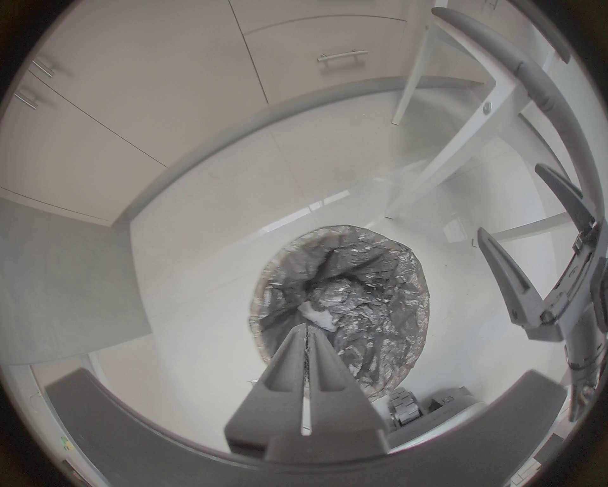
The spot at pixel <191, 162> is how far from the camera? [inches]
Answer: around 20.0 inches
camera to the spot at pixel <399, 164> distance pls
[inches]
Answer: around 17.3 inches
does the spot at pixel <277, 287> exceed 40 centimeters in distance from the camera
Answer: nope
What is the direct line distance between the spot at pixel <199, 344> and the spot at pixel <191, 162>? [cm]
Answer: around 65.6 centimeters
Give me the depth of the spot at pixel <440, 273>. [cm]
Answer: around 38.8 centimeters
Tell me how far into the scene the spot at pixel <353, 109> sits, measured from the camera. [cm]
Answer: around 48.0 centimeters
